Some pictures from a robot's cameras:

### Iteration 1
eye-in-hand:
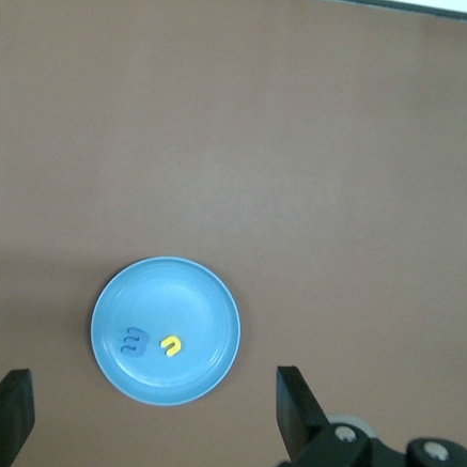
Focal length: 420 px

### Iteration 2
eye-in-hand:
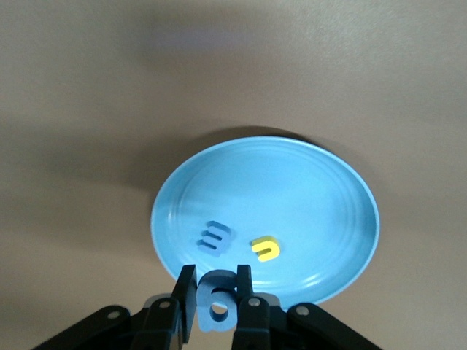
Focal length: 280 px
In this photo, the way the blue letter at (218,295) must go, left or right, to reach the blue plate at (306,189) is right.

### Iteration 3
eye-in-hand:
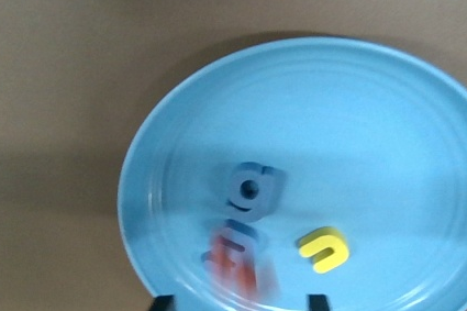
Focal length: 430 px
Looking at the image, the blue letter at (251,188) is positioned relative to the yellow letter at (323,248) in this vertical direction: up.
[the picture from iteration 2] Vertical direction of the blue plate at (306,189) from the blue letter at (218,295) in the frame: up
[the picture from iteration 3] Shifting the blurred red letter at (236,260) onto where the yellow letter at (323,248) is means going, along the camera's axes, 4.9cm right, 0.7cm up and 0.0cm forward.
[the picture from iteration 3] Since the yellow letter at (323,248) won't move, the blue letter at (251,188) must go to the right in the image to meet it.
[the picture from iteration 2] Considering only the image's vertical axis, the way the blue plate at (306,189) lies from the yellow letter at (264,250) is up.
